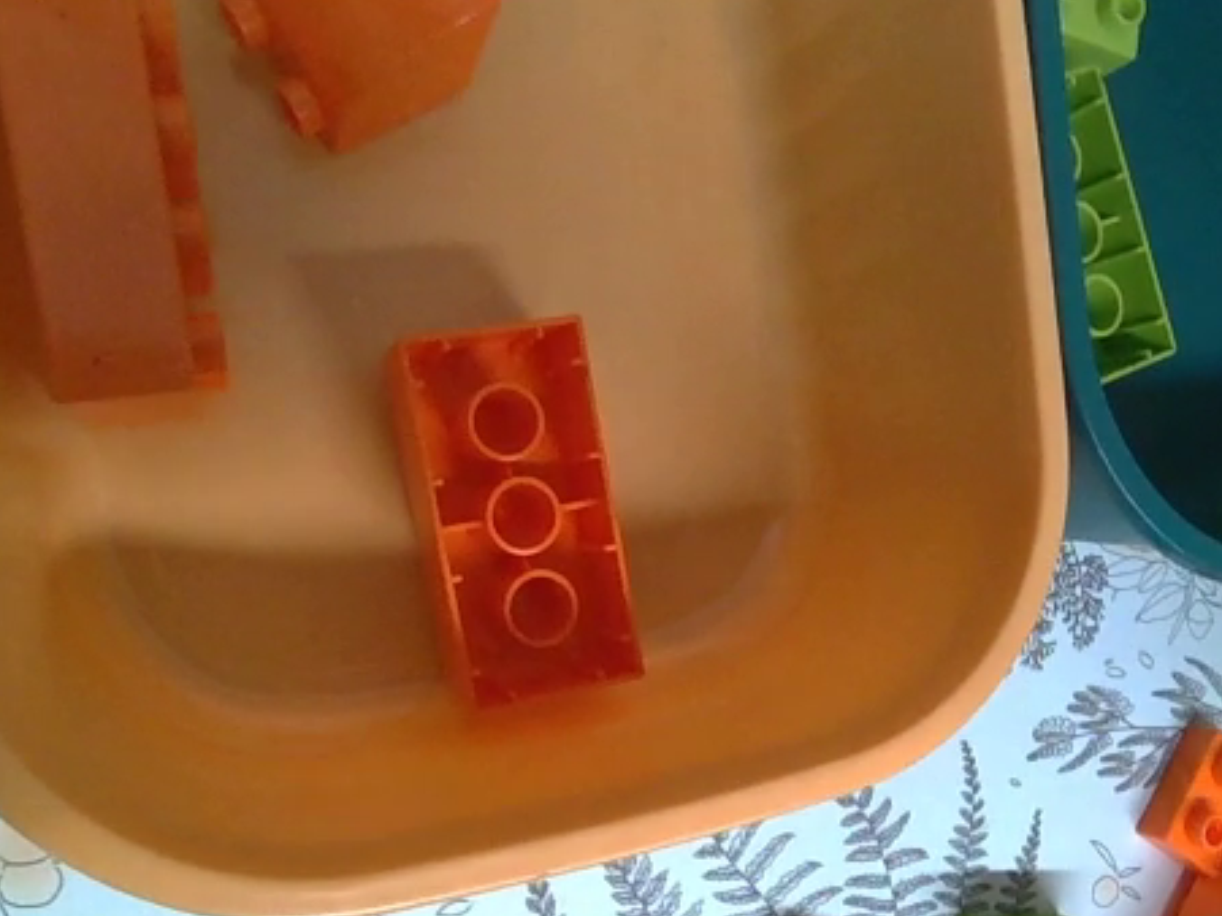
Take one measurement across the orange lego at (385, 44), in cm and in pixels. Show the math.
True size ≈ 4.0 cm
Endpoints: (242, 44), (483, 44)
Size in pixels = 483 - 242 = 241 px
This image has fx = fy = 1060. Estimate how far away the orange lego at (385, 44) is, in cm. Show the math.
Depth = focal length * true size / size in pixels = 1060 * 4.0 / 241 = 17.6 cm
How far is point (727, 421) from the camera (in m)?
0.214
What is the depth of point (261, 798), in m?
0.152
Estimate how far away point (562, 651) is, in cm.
18.2
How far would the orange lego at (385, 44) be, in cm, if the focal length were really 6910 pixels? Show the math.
Depth = focal length * true size / size in pixels = 6910 * 4.0 / 241 = 114.7 cm
